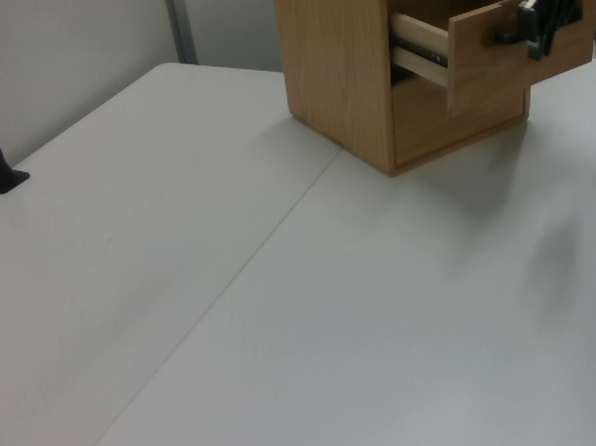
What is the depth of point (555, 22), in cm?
118.6
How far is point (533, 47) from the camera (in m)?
1.190
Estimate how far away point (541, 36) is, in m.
1.171
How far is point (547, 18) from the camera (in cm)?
115.1
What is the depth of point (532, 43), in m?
1.190
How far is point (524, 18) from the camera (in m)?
1.132
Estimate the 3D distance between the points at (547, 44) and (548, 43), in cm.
0.3
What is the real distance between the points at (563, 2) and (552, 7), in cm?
2.9
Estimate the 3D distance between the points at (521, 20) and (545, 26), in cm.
4.4
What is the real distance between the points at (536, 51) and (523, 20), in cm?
6.7
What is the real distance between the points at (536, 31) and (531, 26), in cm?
1.6
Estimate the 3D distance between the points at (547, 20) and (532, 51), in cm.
5.6
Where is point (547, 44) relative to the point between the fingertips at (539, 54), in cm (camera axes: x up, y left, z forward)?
1.3, -1.1, -0.5
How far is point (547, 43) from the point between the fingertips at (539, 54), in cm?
1.9
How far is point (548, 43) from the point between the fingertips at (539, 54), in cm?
2.0
